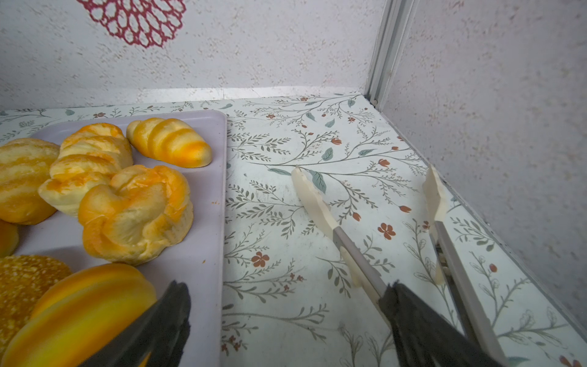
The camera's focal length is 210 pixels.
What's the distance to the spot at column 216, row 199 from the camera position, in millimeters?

228 millimeters.

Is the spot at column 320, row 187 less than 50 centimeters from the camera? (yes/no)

Yes.

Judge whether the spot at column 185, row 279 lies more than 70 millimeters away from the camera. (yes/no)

Yes.

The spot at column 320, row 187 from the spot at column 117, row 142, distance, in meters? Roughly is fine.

0.24 meters.

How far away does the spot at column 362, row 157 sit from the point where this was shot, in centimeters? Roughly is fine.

29 centimeters.

